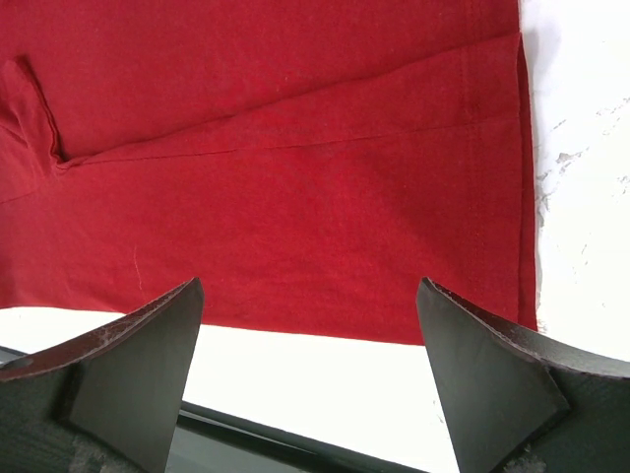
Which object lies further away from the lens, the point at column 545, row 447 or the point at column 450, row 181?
point at column 450, row 181
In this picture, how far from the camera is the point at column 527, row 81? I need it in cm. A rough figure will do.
18
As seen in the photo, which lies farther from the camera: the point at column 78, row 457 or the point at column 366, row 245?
point at column 366, row 245
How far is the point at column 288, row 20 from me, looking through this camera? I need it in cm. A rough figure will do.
23
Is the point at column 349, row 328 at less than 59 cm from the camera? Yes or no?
Yes.
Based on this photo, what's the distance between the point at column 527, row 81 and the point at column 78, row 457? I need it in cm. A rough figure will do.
22
